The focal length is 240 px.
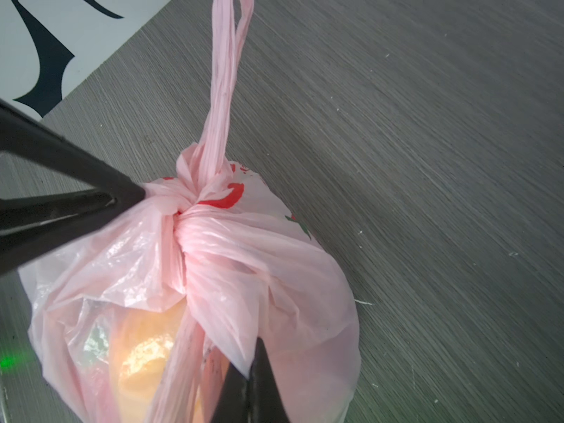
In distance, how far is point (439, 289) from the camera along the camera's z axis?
210 mm

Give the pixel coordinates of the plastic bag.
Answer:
[255, 263]

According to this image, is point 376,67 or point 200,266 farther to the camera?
point 376,67

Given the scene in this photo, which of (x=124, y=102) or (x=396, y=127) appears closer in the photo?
(x=396, y=127)

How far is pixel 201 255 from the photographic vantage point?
10.2cm

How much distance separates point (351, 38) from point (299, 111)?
9.6 cm

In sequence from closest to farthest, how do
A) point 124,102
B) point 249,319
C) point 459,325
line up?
1. point 249,319
2. point 459,325
3. point 124,102

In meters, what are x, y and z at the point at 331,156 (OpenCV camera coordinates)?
(0.047, -0.052, 0.246)

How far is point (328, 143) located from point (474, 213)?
5.35 inches

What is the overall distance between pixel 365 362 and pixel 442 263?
0.328 ft

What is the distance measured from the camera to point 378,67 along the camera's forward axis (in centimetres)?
26.1

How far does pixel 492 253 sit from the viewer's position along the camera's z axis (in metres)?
0.21

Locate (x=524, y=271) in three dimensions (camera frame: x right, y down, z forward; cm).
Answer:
(18.5, 4.3, 20.7)

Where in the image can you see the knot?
(197, 193)

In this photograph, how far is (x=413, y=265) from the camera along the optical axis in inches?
8.51

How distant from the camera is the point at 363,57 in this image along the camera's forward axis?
0.870 ft

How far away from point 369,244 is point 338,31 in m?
0.22

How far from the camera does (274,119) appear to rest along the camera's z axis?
10.38 inches

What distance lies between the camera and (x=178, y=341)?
0.313 ft
